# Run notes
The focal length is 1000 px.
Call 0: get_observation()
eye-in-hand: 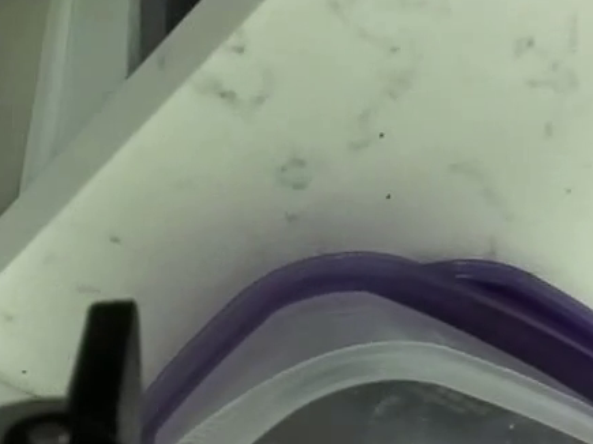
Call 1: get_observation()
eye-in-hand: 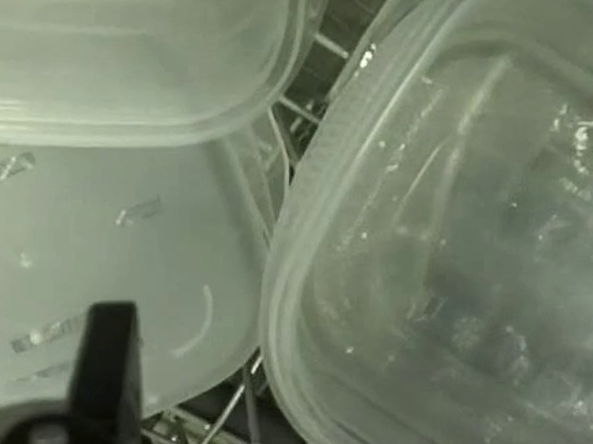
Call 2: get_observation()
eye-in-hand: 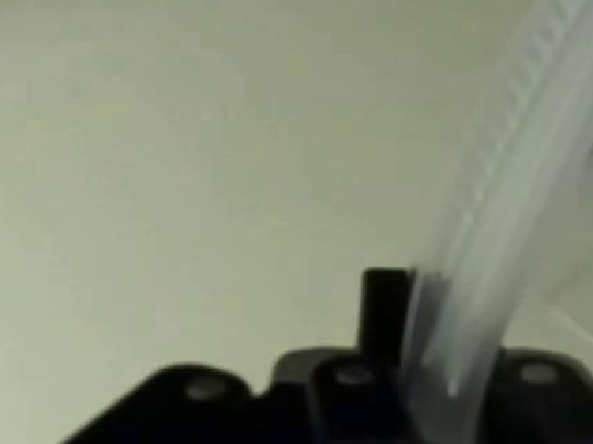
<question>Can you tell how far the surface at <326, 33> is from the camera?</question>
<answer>around 30.4 inches</answer>
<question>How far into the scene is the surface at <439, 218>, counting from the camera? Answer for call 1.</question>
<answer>around 12.6 inches</answer>
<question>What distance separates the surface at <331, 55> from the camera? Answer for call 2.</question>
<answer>around 29.9 inches</answer>
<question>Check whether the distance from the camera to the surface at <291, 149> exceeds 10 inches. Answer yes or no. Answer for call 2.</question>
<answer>yes</answer>
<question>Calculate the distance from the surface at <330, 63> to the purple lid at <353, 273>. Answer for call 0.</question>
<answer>around 2.8 inches</answer>
